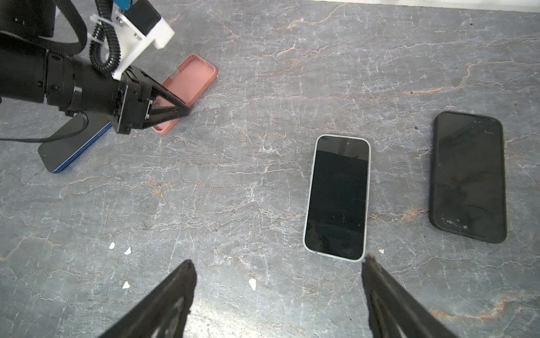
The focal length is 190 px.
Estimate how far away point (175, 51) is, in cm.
39.0
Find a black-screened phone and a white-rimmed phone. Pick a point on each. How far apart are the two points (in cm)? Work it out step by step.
Black-screened phone: pixel (467, 198), depth ≈ 22.9 cm
White-rimmed phone: pixel (336, 217), depth ≈ 24.3 cm
Gap in the image plane ≈ 15.4 cm
Depth gap = 24.3 − 22.9 = 1.4 cm
Straight-line distance = √(gap in the image plane² + depth gap²) = √(15.4² + 1.4²) = 15.5 cm
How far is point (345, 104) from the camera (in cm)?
29.9
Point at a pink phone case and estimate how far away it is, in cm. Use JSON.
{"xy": [194, 75], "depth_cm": 36.0}
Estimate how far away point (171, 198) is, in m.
0.293
